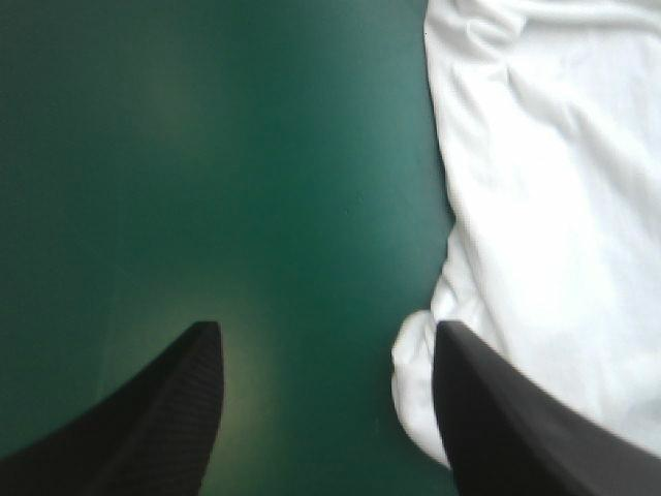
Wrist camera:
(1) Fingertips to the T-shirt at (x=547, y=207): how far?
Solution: 24 cm
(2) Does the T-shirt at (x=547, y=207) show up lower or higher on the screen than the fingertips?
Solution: higher
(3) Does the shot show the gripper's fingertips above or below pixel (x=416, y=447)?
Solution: above
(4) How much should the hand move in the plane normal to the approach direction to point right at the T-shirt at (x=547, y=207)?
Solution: right by 14 cm; down by 3 cm
